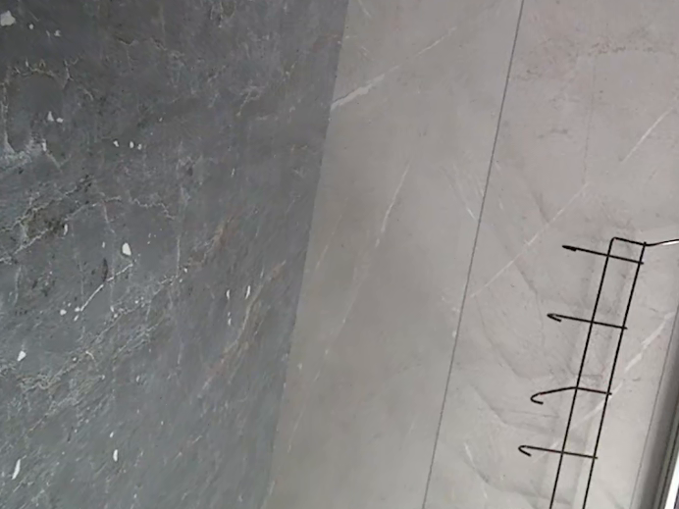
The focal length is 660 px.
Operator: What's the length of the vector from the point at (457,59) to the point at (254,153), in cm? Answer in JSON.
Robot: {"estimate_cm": 34.4}
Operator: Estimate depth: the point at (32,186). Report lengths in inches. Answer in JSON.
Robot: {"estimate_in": 10.8}
